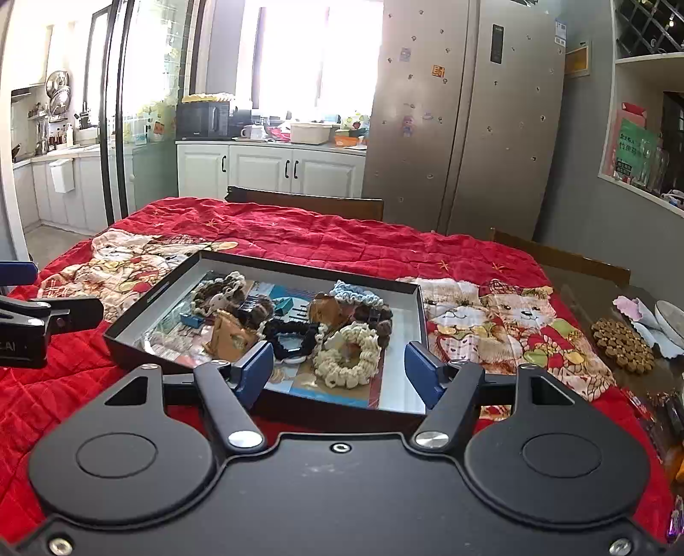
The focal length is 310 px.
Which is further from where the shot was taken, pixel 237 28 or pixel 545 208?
pixel 237 28

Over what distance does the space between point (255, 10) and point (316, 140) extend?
1.327 metres

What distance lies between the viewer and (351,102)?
6.786 feet

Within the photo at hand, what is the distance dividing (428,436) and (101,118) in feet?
6.955

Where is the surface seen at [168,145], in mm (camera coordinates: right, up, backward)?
(-1272, 915, -1990)

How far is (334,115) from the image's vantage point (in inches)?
79.91

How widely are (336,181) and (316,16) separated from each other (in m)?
1.359

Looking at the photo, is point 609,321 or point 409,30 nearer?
point 609,321

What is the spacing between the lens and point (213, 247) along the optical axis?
21.43 inches

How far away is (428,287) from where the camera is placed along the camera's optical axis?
19.08 inches

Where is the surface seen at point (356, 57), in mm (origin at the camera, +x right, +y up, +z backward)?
(120, 1506, -1920)

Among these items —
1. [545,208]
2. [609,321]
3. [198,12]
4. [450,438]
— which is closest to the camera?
[450,438]

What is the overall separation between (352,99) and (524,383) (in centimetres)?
234.3

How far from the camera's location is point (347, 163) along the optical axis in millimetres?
1818

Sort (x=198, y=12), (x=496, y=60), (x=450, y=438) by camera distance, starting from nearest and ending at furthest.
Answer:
(x=450, y=438) < (x=496, y=60) < (x=198, y=12)

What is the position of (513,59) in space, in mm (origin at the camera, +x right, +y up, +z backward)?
(808, 972, -1080)

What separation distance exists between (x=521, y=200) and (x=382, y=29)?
3.449 feet

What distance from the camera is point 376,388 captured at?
0.293 metres

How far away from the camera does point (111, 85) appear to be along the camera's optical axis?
1284 millimetres

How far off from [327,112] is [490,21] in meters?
1.302

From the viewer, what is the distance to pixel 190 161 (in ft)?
6.535

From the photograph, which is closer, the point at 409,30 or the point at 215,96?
the point at 409,30

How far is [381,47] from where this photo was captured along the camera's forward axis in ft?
3.885
